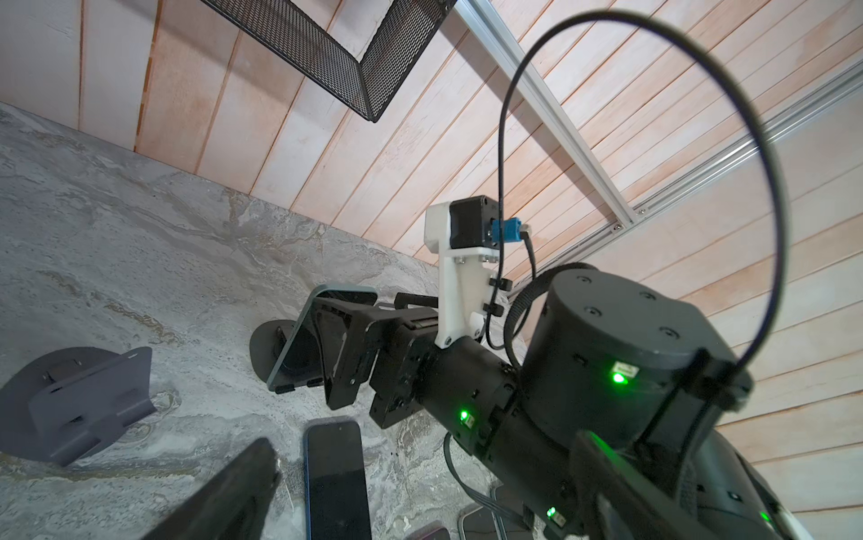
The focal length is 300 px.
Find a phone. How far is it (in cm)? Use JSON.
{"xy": [337, 499], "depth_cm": 33.7}
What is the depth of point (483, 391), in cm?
17.9
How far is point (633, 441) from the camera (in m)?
0.134
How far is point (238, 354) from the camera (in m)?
0.349
